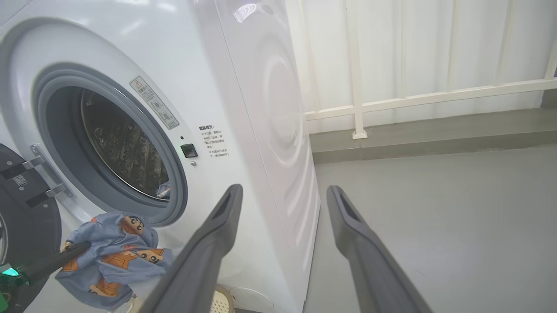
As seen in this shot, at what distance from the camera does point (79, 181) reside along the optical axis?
0.469 metres

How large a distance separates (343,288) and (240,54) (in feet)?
1.907

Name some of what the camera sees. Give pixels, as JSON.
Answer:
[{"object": "door", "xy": [27, 230]}]

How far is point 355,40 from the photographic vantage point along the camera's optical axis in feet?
3.191

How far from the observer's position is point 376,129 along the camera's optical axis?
123.4 centimetres

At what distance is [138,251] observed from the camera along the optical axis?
36.1cm

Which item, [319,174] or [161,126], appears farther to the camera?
[319,174]

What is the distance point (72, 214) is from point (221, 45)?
0.577m

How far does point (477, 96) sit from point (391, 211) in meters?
0.754

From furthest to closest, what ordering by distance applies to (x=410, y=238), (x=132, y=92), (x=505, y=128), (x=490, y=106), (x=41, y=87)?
(x=490, y=106) > (x=505, y=128) > (x=410, y=238) > (x=41, y=87) > (x=132, y=92)

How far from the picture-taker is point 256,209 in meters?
0.338

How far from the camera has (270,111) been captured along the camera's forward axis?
0.402 meters

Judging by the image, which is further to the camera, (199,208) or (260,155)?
(199,208)

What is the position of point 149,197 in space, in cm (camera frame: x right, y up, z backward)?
(-34.3, -6.0, -56.1)

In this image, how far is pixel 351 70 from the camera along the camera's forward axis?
105.9 centimetres

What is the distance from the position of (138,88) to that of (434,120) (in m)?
1.366

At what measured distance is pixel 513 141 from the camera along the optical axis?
88.6 centimetres

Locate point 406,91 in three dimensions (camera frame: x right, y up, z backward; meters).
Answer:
(0.633, 0.416, -1.061)
